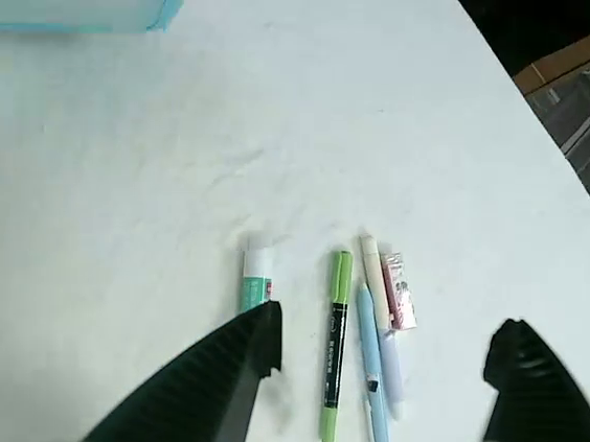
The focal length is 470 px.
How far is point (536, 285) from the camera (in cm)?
42.7
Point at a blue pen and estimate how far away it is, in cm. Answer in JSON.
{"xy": [373, 387], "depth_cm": 34.7}
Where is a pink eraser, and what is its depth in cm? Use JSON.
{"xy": [395, 291], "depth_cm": 35.6}
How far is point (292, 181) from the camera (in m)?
0.353
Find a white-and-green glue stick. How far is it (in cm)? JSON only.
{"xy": [255, 279], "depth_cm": 32.2}
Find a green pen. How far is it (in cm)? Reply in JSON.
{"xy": [334, 344], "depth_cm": 33.5}
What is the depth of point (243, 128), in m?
0.345
